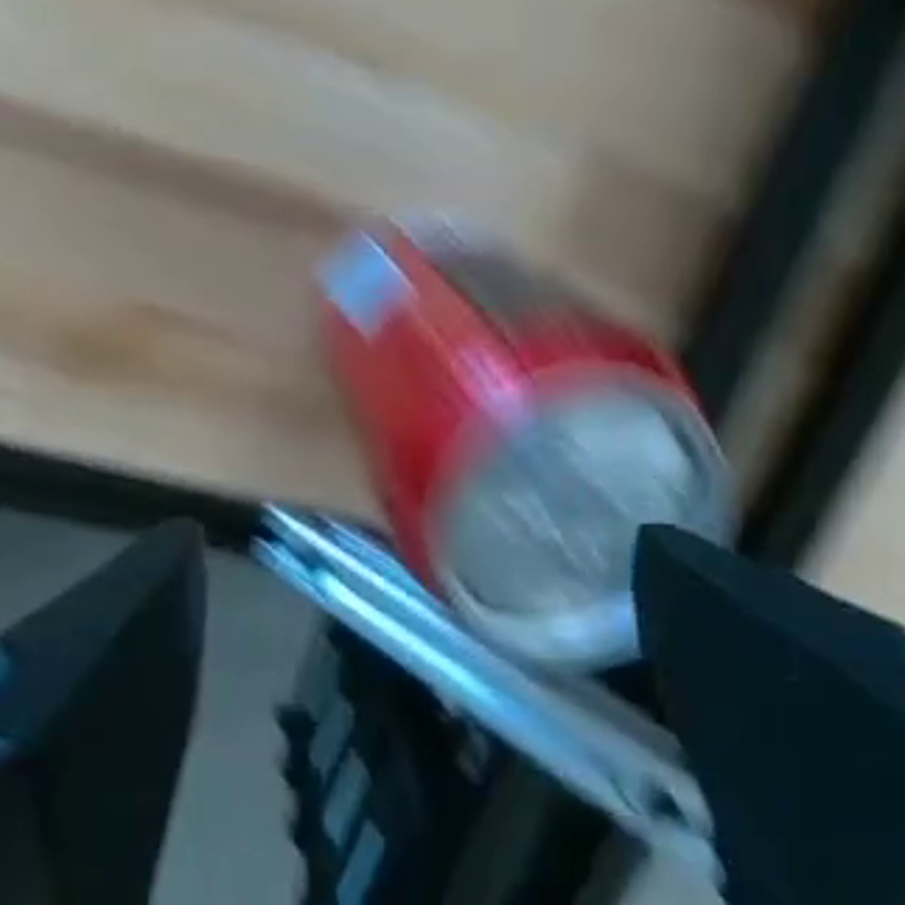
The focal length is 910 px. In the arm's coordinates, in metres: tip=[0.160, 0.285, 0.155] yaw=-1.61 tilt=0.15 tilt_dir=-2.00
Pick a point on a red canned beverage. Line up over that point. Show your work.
Red canned beverage: pixel (542, 444)
Where the gripper would land: (315, 236)
Gap right in the picture ≈ 0.026 m
Gap up in the picture ≈ -0.007 m
Picture right, in the arm's axes = (cos(yaw), sin(yaw)) = (cos(-1.61), sin(-1.61)) = (-0.039, -0.999)
Picture up, in the arm's axes = (-sin(yaw), cos(yaw)) = (0.999, -0.039)
Move = gap right × picture right + gap up × picture up = 0.026 × (-0.039, -0.999) + (-0.007) × (0.999, -0.039) = (-0.008, -0.026) m
New position = tip + move = (0.160, 0.285) + (-0.008, -0.026) = (0.152, 0.259) m
Distance to move = √((-0.008)² + (-0.026)²) = 0.027 m
Lined up before the move (within 0.02 m)? 0.027 ≥ 0.02, so no
